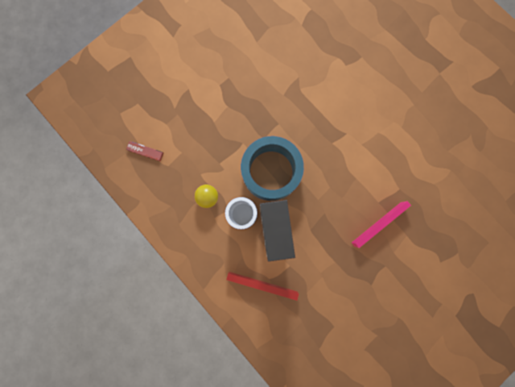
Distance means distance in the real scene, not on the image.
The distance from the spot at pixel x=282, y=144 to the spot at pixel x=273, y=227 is 7 inches.
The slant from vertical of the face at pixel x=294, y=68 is 90 degrees.
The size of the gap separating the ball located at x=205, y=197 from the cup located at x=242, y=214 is 1 inch.
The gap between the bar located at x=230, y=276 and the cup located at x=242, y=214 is 3 inches.
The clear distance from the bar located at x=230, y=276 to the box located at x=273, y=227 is 2 inches.
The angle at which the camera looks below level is 83 degrees.
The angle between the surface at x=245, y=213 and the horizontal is 0 degrees.
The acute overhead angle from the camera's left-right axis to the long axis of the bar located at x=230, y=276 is 16 degrees.
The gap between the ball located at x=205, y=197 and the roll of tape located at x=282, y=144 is 2 inches.
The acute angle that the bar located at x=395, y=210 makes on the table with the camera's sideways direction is 38 degrees.
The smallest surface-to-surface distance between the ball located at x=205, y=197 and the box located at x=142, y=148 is 4 inches.
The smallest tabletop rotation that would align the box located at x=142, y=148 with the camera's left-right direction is 19 degrees.
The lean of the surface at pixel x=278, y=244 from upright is 90 degrees.
